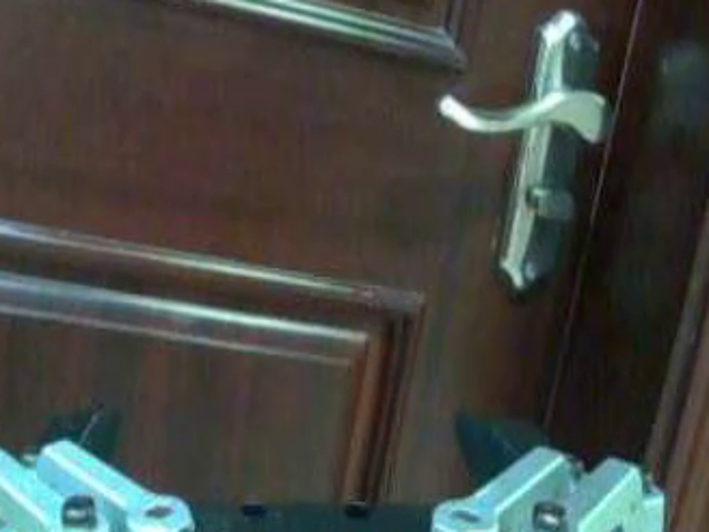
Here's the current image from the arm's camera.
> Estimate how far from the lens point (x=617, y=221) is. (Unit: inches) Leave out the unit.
21.0
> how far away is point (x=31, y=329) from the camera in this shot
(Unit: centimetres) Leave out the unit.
46.3
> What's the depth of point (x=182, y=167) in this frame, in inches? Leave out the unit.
18.2
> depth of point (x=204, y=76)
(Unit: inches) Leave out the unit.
17.8
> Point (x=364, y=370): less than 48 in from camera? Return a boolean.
True
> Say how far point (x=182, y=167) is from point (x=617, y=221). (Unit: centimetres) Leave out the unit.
31.0
